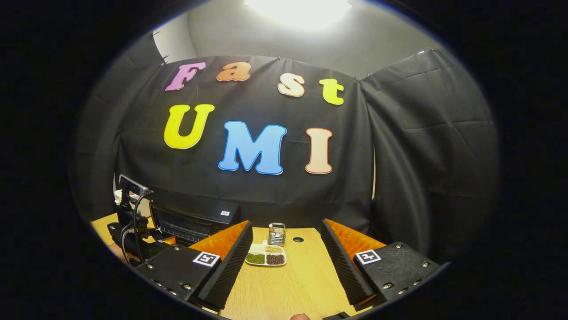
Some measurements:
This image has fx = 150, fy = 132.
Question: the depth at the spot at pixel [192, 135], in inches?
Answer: 26.4 in

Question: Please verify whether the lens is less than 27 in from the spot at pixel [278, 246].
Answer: yes

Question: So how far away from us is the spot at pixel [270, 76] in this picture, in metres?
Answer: 0.811 m

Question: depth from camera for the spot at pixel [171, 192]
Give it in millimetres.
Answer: 618 mm

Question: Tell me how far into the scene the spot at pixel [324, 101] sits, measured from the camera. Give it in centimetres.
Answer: 87.3 cm

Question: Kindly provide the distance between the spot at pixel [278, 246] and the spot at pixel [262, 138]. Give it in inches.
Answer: 24.0 in

